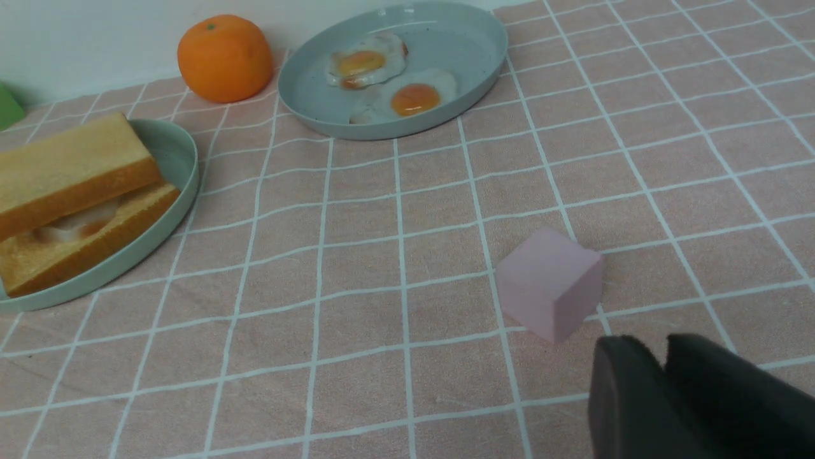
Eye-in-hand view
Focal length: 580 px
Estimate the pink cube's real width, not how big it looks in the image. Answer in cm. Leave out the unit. 4.9
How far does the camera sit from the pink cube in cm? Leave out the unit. 25.2
